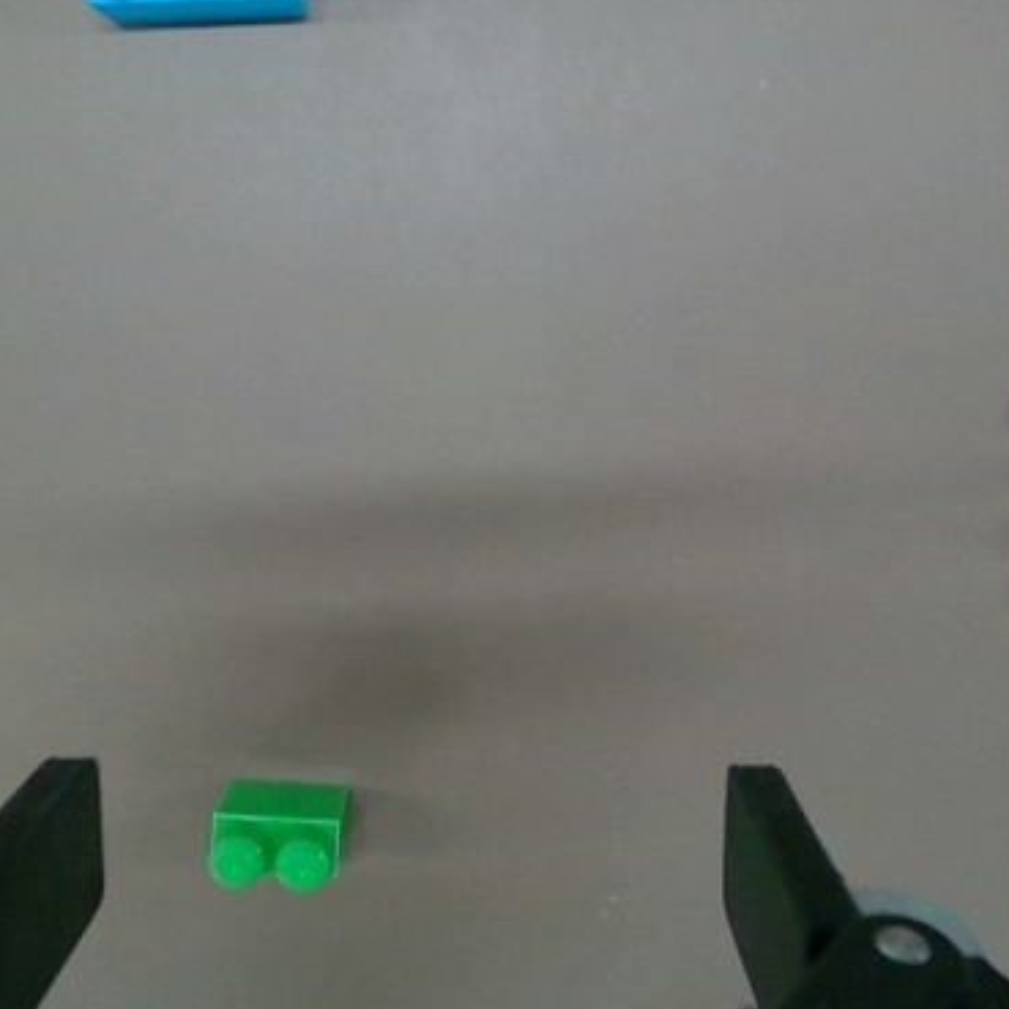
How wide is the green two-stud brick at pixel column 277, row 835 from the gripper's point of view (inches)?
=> It's about 2.6 in across.
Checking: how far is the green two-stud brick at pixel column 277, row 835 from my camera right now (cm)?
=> Estimated at 51.6 cm.
